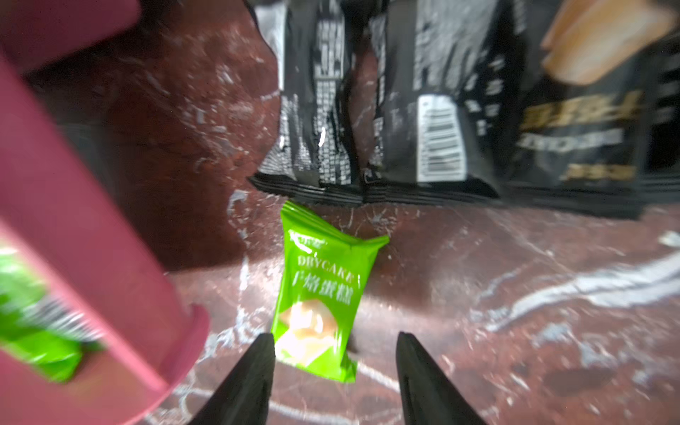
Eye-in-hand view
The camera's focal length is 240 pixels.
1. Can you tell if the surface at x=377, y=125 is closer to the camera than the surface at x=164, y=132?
yes
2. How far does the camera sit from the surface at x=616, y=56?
around 6.7 cm
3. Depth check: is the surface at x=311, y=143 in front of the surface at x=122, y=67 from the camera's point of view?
yes
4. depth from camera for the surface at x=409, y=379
around 8.2 cm
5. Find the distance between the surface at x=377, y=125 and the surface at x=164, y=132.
around 11.8 cm
